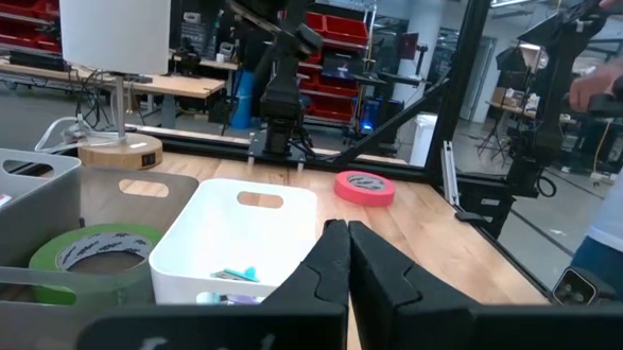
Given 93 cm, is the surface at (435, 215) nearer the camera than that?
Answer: yes
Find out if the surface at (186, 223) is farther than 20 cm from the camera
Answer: yes
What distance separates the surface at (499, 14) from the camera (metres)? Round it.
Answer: approx. 4.74 m
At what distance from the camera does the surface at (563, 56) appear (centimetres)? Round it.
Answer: approx. 70 cm
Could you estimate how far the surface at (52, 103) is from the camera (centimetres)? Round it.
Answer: approx. 392 cm
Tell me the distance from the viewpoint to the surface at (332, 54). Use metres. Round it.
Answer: approx. 4.85 m
